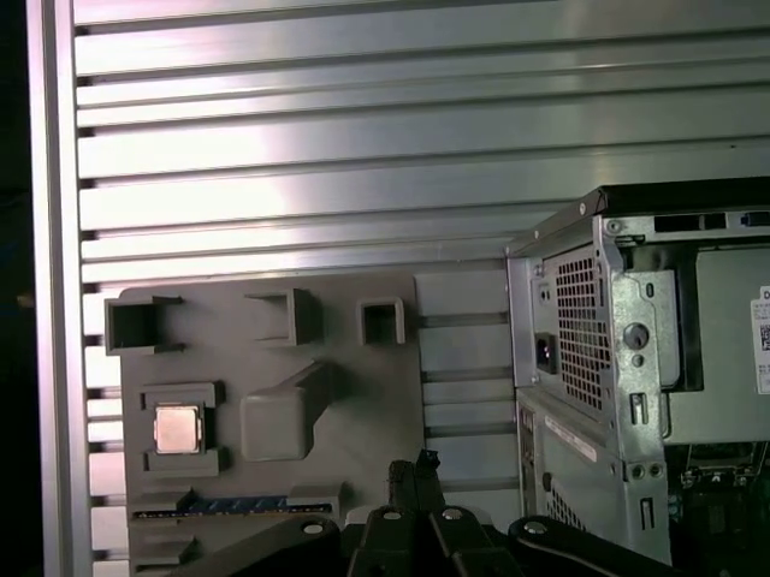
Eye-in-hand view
If the column index for the fixture were accidentally copied from the cpu, would it be too small or too large, with columns numbered left to right?
Answer: too small
Sliding the cpu straight sideways out of the frame, which way is the shorter trip, left or right?
Answer: left
